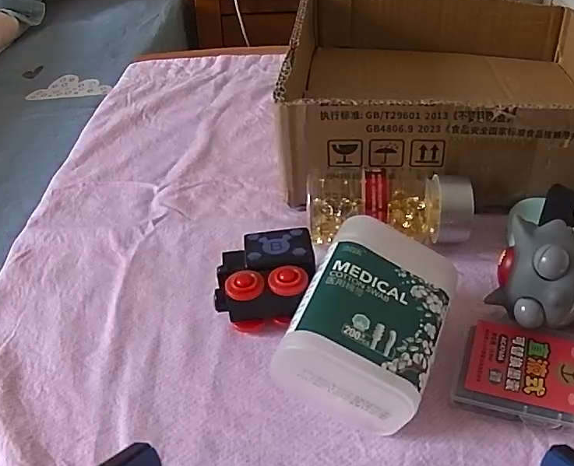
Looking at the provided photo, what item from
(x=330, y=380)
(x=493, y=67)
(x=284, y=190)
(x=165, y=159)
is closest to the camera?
(x=330, y=380)

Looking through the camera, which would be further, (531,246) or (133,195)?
(133,195)

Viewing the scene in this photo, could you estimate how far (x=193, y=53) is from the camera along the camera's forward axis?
23.01 inches

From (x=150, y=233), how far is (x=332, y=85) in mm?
209

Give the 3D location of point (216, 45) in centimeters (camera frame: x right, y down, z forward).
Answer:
(-13.9, -35.8, 106.4)

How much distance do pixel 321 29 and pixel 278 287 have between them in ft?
1.096

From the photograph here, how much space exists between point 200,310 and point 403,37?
0.352m

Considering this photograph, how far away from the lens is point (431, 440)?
9.39 inches

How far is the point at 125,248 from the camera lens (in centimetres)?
35.5

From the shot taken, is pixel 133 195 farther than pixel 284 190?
Yes

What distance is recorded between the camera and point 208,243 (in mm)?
353

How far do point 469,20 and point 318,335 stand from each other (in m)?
0.408

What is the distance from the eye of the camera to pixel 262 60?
21.86 inches

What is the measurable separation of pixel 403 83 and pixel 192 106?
0.180m

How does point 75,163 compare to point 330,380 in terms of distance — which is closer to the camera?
point 330,380

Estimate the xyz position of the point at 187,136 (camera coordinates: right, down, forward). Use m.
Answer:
(-0.079, -0.077, 0.452)

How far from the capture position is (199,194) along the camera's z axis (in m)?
0.391

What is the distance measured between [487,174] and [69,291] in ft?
0.855

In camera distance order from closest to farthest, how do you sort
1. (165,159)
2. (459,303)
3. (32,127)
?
(459,303) → (165,159) → (32,127)

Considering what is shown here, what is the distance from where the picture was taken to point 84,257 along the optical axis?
35.3cm

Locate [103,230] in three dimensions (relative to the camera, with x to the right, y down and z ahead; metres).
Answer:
(-0.119, -0.004, 0.366)

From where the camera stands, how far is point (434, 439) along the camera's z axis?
23.9 centimetres

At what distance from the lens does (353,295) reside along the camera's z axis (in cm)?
24.2
